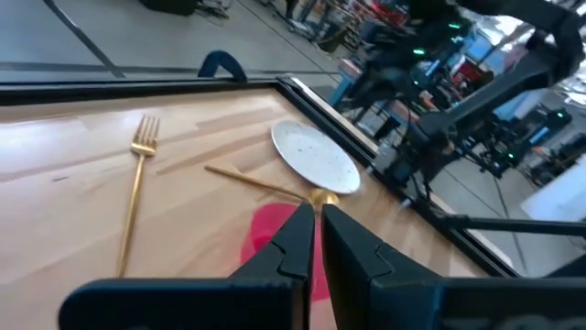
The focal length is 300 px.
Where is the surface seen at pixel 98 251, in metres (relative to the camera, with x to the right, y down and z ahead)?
(-0.169, 0.072, 0.252)

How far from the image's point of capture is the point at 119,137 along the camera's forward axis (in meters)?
0.360

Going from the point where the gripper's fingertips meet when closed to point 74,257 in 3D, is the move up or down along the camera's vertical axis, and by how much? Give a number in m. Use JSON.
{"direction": "down", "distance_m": 0.054}

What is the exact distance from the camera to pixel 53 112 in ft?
1.088

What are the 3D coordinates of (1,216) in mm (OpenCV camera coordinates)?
(-233, 39, 232)

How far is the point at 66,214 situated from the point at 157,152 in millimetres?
132

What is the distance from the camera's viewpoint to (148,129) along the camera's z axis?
0.397m

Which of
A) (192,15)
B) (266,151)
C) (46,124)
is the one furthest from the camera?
(192,15)

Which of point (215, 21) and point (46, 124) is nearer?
point (46, 124)

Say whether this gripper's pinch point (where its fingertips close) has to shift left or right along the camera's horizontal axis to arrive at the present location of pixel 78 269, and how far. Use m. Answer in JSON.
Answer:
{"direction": "left", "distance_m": 0.184}

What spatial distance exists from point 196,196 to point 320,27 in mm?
5286

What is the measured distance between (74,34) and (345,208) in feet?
8.181

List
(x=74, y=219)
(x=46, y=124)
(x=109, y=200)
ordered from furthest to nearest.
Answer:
(x=46, y=124), (x=109, y=200), (x=74, y=219)

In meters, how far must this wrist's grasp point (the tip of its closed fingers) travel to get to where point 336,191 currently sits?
0.433

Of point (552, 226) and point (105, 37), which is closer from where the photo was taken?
point (552, 226)

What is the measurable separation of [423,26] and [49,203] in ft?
1.733

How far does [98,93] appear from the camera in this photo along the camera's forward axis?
0.381 m

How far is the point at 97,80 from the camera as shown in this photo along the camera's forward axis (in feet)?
1.261

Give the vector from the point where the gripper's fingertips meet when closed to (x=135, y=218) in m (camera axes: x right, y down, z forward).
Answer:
(-0.169, 0.031, 0.184)

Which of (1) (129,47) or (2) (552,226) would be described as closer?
(2) (552,226)

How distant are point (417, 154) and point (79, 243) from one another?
1.986 ft

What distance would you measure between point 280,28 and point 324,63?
40.90 inches

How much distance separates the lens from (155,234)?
292 millimetres

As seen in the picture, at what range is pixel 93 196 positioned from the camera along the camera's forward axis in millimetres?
285

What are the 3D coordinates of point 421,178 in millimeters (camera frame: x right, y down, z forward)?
(293, 24, 688)

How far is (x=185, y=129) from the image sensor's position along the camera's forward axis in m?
0.439

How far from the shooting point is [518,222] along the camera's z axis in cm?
58.6
